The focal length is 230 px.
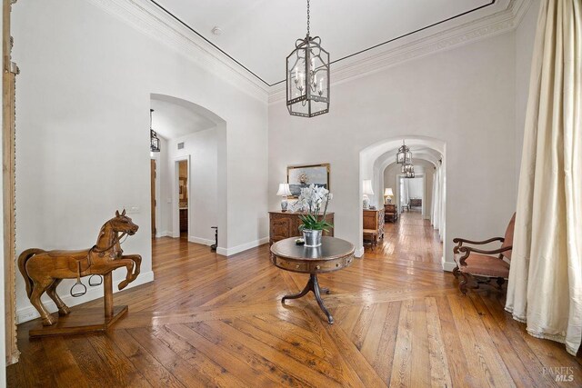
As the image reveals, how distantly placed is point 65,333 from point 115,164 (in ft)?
6.13

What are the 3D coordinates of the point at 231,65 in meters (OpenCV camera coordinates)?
(-1.17, -2.52, 4.44)

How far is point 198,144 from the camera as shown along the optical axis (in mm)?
5930

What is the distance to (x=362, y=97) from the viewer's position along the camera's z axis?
4426 mm

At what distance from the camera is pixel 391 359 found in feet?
5.75

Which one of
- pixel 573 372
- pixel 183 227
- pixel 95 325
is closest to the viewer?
pixel 573 372

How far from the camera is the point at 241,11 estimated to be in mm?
3154

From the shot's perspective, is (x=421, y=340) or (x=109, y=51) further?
(x=109, y=51)

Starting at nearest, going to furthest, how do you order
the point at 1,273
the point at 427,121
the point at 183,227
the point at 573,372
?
the point at 1,273 → the point at 573,372 → the point at 427,121 → the point at 183,227

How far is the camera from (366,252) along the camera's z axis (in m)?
4.91

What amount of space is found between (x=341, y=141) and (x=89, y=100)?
3.97 metres

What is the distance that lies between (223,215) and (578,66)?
4964 millimetres

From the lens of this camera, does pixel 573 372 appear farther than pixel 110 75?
No

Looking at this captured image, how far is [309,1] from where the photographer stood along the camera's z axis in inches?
117

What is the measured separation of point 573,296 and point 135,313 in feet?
13.1

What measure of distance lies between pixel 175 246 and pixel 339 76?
17.3 feet

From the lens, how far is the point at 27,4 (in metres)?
2.30

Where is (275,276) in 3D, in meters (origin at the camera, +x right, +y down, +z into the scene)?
(-0.23, 1.27, 3.46)

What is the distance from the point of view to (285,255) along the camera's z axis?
2.16m

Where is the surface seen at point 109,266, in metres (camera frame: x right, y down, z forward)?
(-1.74, 0.70, 2.17)

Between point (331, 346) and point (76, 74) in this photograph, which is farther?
point (76, 74)

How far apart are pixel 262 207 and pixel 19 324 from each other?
4.01 metres

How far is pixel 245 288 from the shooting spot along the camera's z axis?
3049mm
